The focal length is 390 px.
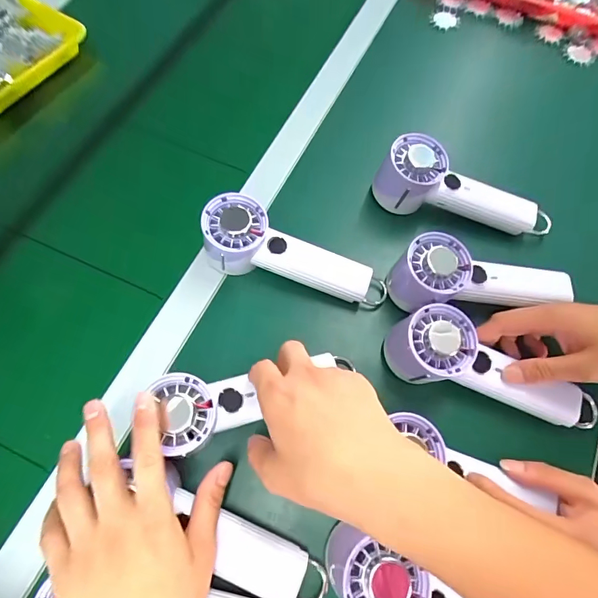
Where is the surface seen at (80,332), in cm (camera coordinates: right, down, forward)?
(-28.7, 4.4, 51.7)

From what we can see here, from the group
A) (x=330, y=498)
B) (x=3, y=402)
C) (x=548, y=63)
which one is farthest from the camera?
(x=548, y=63)

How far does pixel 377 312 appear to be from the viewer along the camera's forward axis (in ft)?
1.355

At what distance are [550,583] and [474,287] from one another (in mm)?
252

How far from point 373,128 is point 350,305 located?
1.724 ft

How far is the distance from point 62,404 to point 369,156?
2.431 ft

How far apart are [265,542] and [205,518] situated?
60 millimetres

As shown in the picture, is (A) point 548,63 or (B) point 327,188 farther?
(B) point 327,188

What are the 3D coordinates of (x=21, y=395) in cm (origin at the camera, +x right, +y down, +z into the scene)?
(-35.5, 12.3, 50.2)

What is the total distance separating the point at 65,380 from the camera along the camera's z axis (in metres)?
0.507

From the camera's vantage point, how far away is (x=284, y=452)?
0.237 meters

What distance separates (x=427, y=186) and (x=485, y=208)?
0.075 m

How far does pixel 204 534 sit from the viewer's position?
0.930 ft

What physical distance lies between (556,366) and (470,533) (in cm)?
19.7

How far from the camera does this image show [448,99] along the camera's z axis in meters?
0.768

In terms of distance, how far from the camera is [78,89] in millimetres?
588

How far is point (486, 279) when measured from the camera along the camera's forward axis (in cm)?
38.5

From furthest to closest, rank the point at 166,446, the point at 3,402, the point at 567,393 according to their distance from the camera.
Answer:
the point at 3,402 → the point at 567,393 → the point at 166,446

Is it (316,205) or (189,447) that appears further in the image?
(316,205)

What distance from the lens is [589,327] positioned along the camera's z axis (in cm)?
32.2

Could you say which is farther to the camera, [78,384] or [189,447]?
[78,384]

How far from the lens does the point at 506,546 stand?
19.3 centimetres

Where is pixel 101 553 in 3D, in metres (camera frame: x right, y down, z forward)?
(-0.124, 0.160, 0.246)
